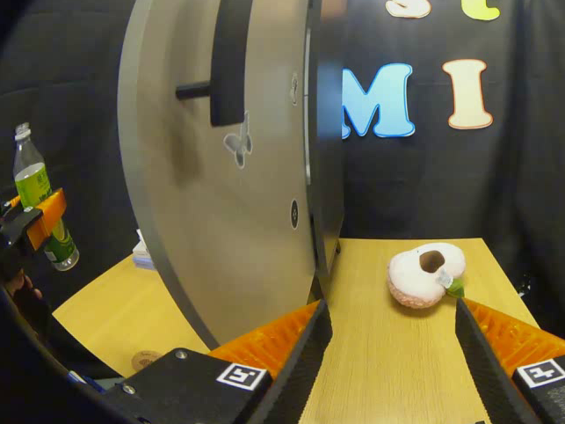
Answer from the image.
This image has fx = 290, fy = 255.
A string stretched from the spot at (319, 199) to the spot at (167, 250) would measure 14 in.
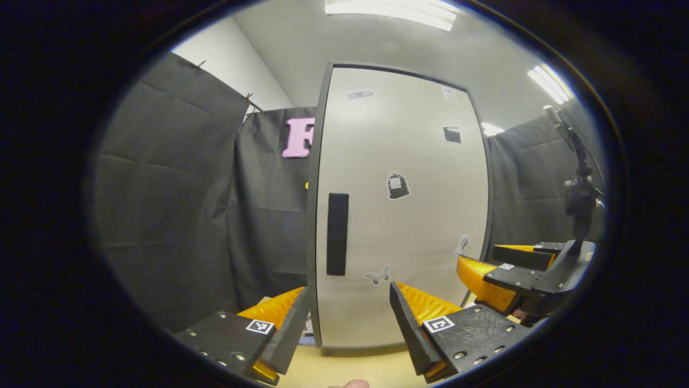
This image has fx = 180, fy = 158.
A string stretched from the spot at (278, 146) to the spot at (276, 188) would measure 13 in.
